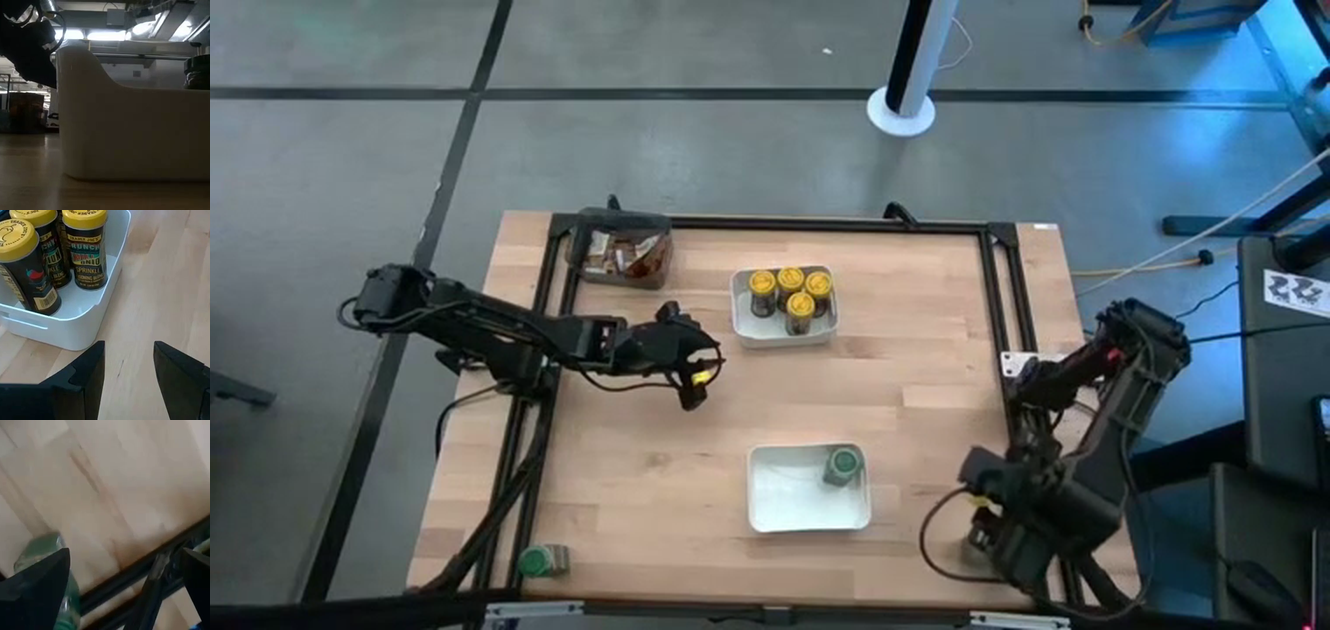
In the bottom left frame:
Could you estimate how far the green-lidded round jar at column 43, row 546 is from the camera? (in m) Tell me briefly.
0.223 m, roughly.

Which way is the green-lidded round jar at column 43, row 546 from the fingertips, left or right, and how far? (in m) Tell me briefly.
Estimate: 0.088 m left.

